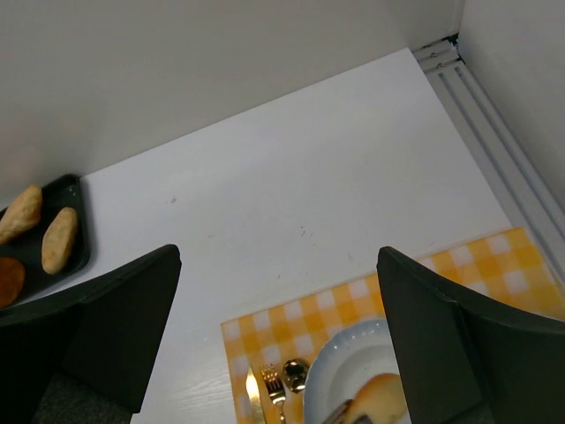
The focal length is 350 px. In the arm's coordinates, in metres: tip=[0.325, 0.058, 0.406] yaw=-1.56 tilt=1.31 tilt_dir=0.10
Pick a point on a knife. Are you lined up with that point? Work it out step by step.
Knife: at (256, 397)
Spot straight below the gripper: (367, 331)
Error right in the picture ≈ -0.165 m
Error up in the picture ≈ -0.083 m
Picture right, in the arm's axes = (cos(yaw), sin(yaw)) = (cos(-1.56), sin(-1.56)) = (0.011, -1.000)
Picture up, in the arm's axes = (-sin(yaw), cos(yaw)) = (1.000, 0.011)
Move = error right × picture right + error up × picture up = -0.165 × (0.011, -1.000) + (-0.083) × (1.000, 0.011) = (-0.085, 0.164) m
Target = tip + move = (0.325, 0.058) + (-0.085, 0.164) = (0.240, 0.222) m
Distance to move = √((-0.085)² + 0.164²) = 0.185 m
Lined up (within 0.02 m)? 0.185 ≥ 0.02, so no
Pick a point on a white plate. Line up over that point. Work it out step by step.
White plate: at (359, 352)
Spot straight below the gripper: (367, 331)
Error right in the picture ≈ -0.013 m
Error up in the picture ≈ -0.026 m
Picture right, in the arm's axes = (cos(yaw), sin(yaw)) = (cos(-1.56), sin(-1.56)) = (0.011, -1.000)
Picture up, in the arm's axes = (-sin(yaw), cos(yaw)) = (1.000, 0.011)
Move = error right × picture right + error up × picture up = -0.013 × (0.011, -1.000) + (-0.026) × (1.000, 0.011) = (-0.026, 0.013) m
Target = tip + move = (0.325, 0.058) + (-0.026, 0.013) = (0.299, 0.071) m
Distance to move = √((-0.026)² + 0.013²) = 0.029 m
Already lined up (within 0.02 m)? 0.029 ≥ 0.02, so no
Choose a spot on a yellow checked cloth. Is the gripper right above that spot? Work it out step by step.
Yellow checked cloth: at (503, 267)
Spot straight below the gripper: (367, 331)
Error right in the picture ≈ 0.182 m
Error up in the picture ≈ 0.078 m
Picture right, in the arm's axes = (cos(yaw), sin(yaw)) = (cos(-1.56), sin(-1.56)) = (0.011, -1.000)
Picture up, in the arm's axes = (-sin(yaw), cos(yaw)) = (1.000, 0.011)
Move = error right × picture right + error up × picture up = 0.182 × (0.011, -1.000) + 0.078 × (1.000, 0.011) = (0.080, -0.181) m
Target = tip + move = (0.325, 0.058) + (0.080, -0.181) = (0.405, -0.123) m
Distance to move = √(0.080² + (-0.181)²) = 0.198 m
Lined up (within 0.02 m)? 0.198 ≥ 0.02, so no
